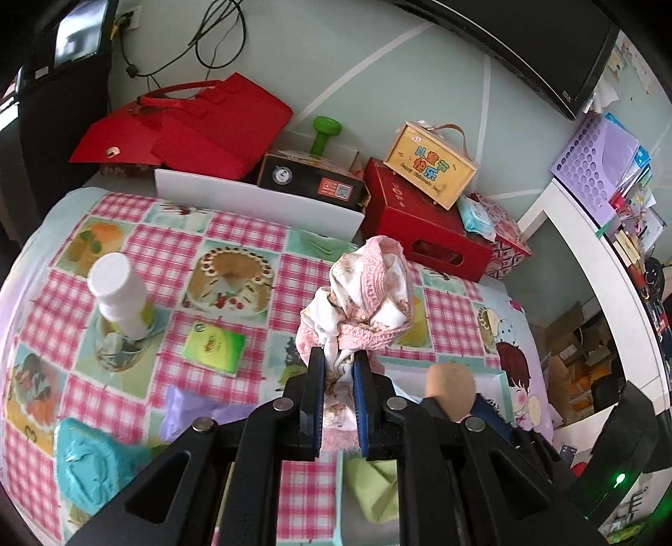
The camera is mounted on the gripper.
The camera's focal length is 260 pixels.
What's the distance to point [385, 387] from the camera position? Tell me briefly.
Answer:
It's 90 millimetres away.
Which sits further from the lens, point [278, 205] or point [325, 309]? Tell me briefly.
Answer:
Point [278, 205].
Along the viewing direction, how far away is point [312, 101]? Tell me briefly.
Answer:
526 millimetres, roughly.
